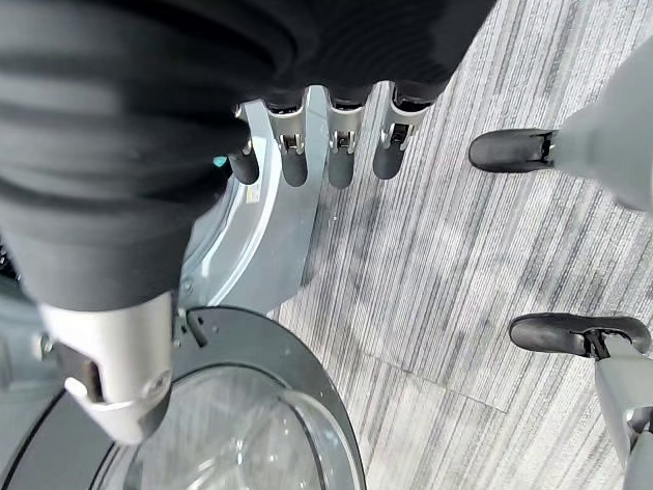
Depth difference? the spot at x=287, y=352 vs. the spot at x=104, y=386.
Answer:
38.7 cm
Which is further off, the spot at x=521, y=64 or the spot at x=260, y=369?
Answer:
the spot at x=521, y=64
I'd like the distance from the camera to the spot at x=629, y=253.
Answer:
49.8 cm
Determine whether the spot at x=216, y=248 is positioned at a distance of less than 70 cm from the camera. (yes/no)
Answer:
yes
what is distance of the spot at x=117, y=341 to the camera
Answer:
5.8 cm
Kindly provide the distance between the spot at x=629, y=253 and the spot at x=117, y=341.
Answer:
65.5 cm
